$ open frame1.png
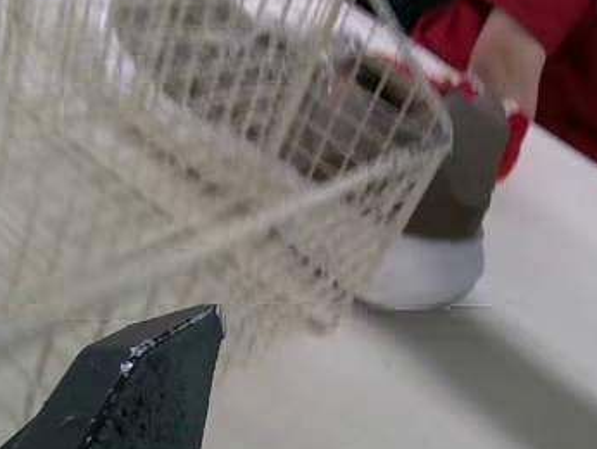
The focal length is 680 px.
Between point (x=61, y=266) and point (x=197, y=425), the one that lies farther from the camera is point (x=61, y=266).
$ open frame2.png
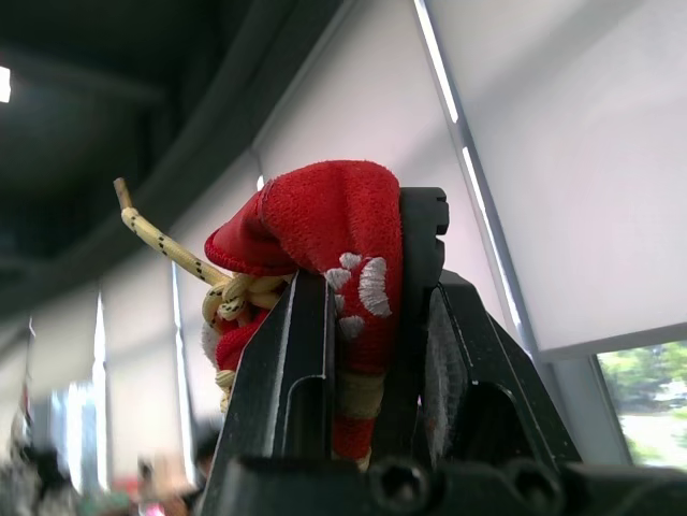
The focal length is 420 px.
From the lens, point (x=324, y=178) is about nine centimetres away.
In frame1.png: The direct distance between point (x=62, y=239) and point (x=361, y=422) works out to thirteen centimetres.
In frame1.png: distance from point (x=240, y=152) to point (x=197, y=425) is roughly twenty-three centimetres
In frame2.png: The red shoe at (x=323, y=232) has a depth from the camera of eight centimetres.
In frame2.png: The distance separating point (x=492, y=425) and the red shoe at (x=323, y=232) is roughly four centimetres.
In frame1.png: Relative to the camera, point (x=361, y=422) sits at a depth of twenty-six centimetres.
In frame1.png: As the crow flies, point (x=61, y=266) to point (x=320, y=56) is thirteen centimetres.
